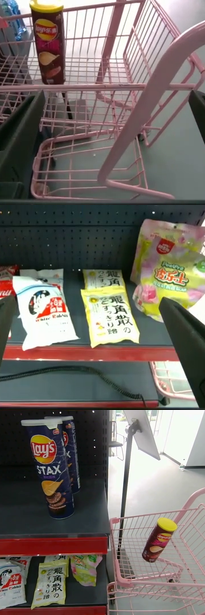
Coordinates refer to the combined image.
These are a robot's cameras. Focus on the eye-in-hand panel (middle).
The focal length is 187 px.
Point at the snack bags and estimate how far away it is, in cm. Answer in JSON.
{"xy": [46, 307], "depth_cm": 44.7}
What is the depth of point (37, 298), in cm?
45.3
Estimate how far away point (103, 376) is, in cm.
74.0
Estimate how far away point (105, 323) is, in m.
0.457
